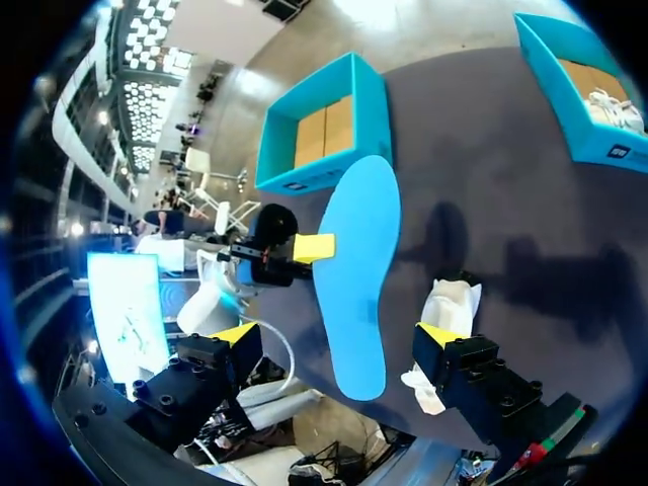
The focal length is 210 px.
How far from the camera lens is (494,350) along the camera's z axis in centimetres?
6.2

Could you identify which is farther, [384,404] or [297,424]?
[297,424]

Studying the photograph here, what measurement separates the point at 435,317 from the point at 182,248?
2437 millimetres

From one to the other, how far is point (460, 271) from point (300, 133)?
2.137ft

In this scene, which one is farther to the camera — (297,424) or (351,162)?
(297,424)

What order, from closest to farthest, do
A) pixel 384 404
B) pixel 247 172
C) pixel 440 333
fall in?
pixel 440 333 → pixel 384 404 → pixel 247 172

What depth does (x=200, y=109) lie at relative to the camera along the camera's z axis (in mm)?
4563

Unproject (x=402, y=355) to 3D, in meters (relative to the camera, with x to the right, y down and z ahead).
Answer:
(0.143, 0.239, 0.418)

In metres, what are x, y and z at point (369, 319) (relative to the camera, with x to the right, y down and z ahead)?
(0.027, 0.061, 0.177)

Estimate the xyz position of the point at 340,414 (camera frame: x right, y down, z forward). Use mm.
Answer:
(22, 1519, 1523)

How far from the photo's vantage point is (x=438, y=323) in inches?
11.39

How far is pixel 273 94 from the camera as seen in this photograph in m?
2.40

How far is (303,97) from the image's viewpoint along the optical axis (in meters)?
0.53

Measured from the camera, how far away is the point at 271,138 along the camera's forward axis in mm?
598

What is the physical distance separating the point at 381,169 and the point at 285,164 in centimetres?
54.9

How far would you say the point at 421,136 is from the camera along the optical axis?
39.5 cm

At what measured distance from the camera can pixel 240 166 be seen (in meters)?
2.88

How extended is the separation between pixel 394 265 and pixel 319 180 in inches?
10.66

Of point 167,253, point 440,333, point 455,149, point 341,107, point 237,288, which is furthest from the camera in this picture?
point 167,253

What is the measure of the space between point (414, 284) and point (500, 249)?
18.8 cm

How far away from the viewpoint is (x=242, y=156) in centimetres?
286.4

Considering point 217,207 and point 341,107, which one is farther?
point 217,207

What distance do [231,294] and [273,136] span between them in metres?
0.52
